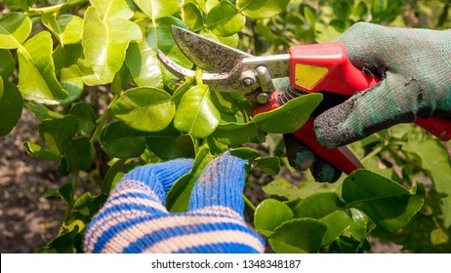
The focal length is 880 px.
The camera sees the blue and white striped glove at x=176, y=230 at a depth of 551 mm.
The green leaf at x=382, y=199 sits 634 mm from the camera.
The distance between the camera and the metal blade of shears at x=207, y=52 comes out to 645 mm.
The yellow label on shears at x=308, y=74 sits 637 mm from the camera.
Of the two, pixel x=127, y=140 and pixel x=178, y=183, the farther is pixel x=127, y=140.
